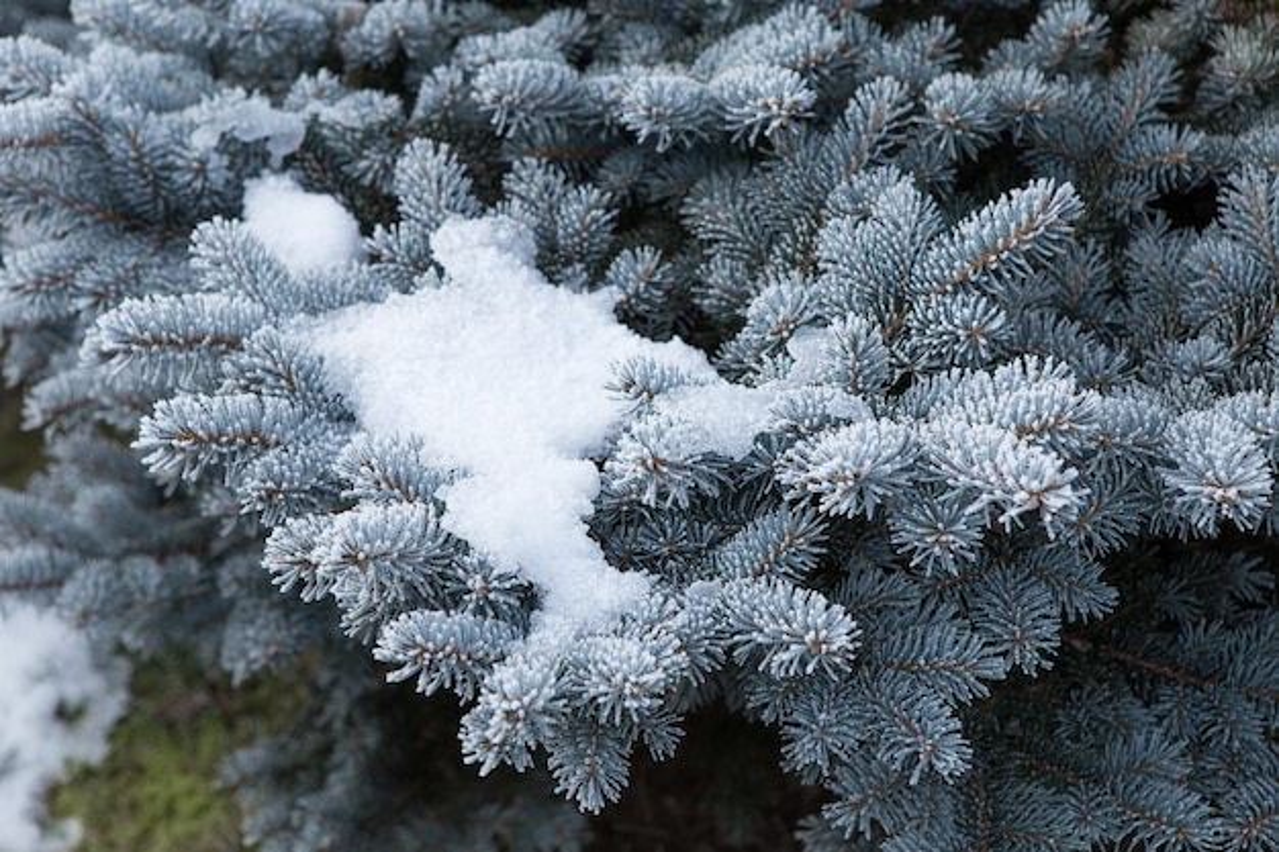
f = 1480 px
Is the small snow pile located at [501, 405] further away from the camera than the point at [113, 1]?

No.

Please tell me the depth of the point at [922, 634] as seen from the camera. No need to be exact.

58cm.

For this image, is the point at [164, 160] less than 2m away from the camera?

Yes.

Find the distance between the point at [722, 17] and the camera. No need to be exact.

74cm.

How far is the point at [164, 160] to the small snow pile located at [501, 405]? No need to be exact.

22cm.

